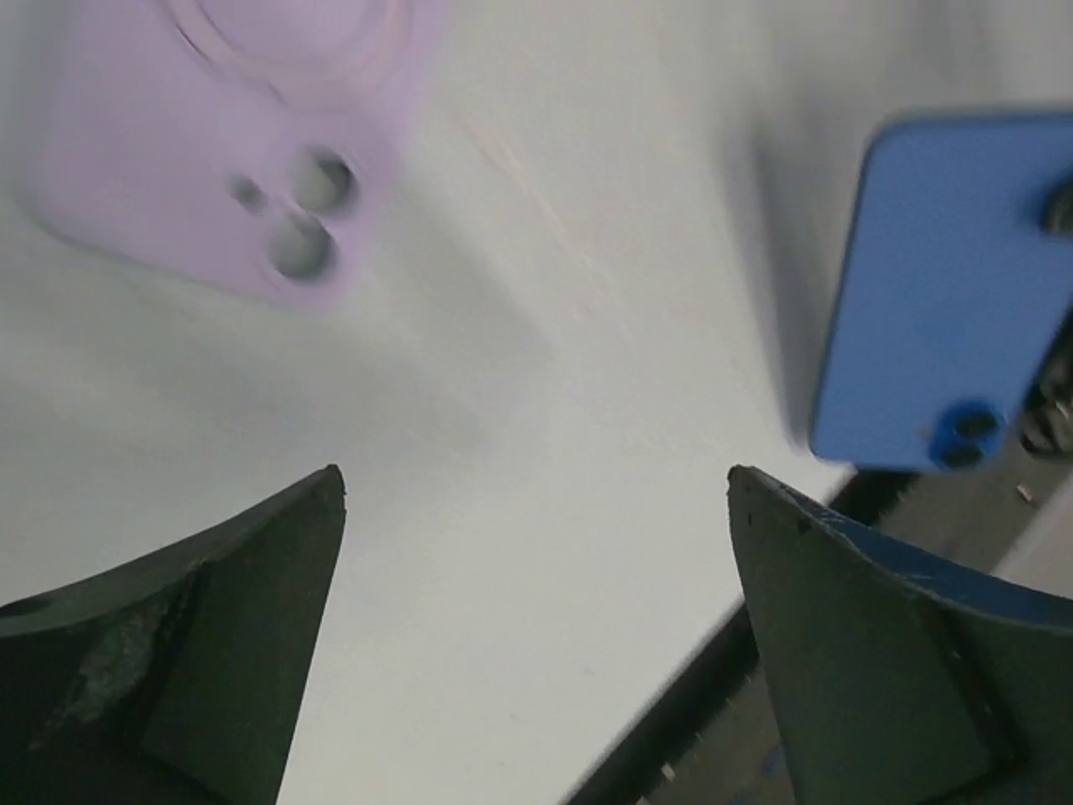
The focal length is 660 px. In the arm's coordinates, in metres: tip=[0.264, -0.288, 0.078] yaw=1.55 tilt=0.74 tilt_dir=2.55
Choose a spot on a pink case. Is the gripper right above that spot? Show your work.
Pink case: pixel (185, 101)
Spot straight below the gripper: (443, 407)
Error right in the picture ≈ -0.060 m
Error up in the picture ≈ 0.085 m
Picture right, in the arm's axes = (cos(yaw), sin(yaw)) = (cos(1.55), sin(1.55)) = (0.021, 1.000)
Picture up, in the arm's axes = (-sin(yaw), cos(yaw)) = (-1.000, 0.021)
Move = error right * picture right + error up * picture up = -0.060 * (0.021, 1.000) + 0.085 * (-1.000, 0.021) = (-0.086, -0.058) m
Target = tip + move = (0.264, -0.288) + (-0.086, -0.058) = (0.178, -0.346) m
Distance to move = sqrt((-0.086)^2 + (-0.058)^2) = 0.104 m
Lined up (within 0.02 m)? 0.104 >= 0.02, so no
